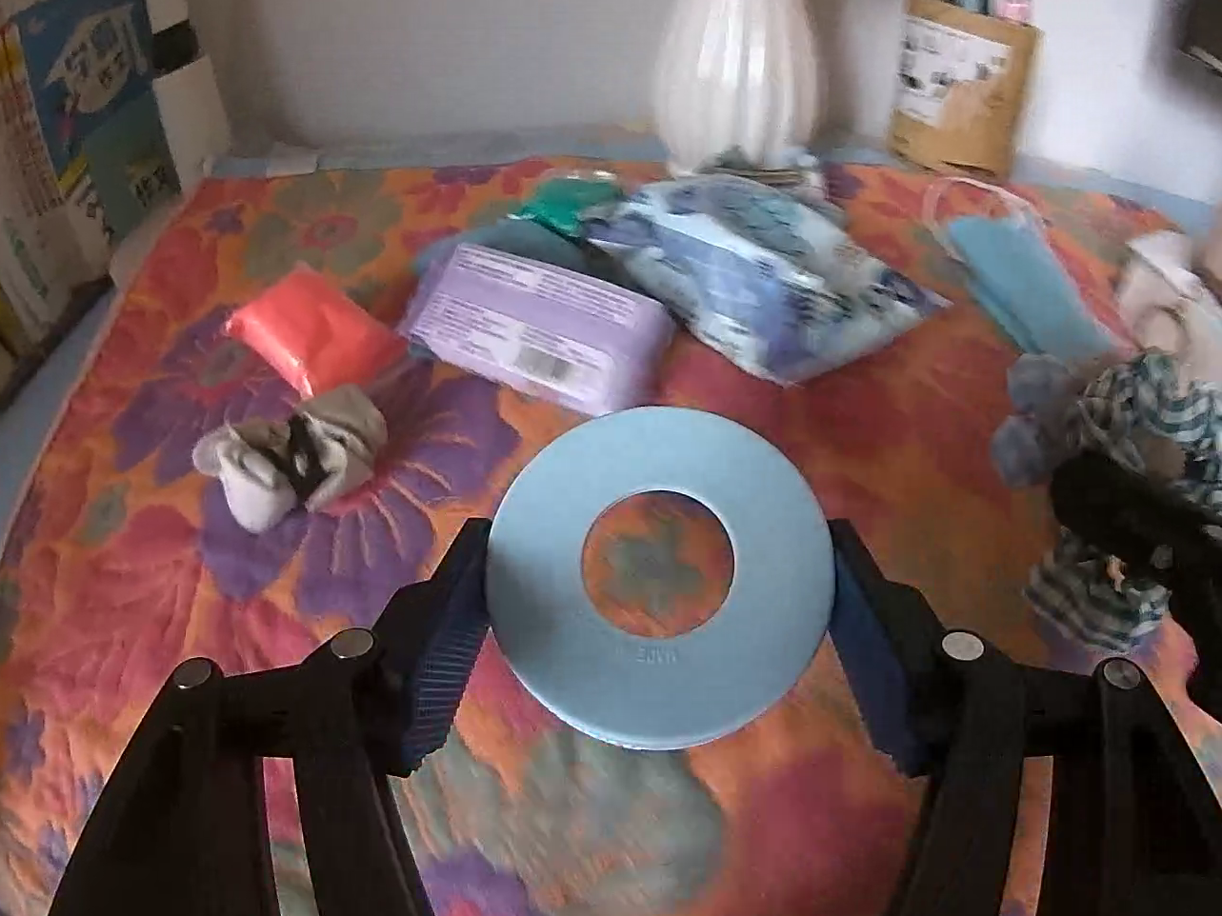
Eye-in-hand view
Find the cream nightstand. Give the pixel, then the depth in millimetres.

I don't see any cream nightstand in this image.

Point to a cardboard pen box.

966,94

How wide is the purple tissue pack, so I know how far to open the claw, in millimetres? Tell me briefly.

To fit around the purple tissue pack, the fingers should spread 44 mm.

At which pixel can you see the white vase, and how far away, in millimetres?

737,47, 244 mm

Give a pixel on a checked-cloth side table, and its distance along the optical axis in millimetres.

No checked-cloth side table in view, so I can't say.

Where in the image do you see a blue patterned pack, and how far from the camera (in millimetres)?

756,285, 178 mm

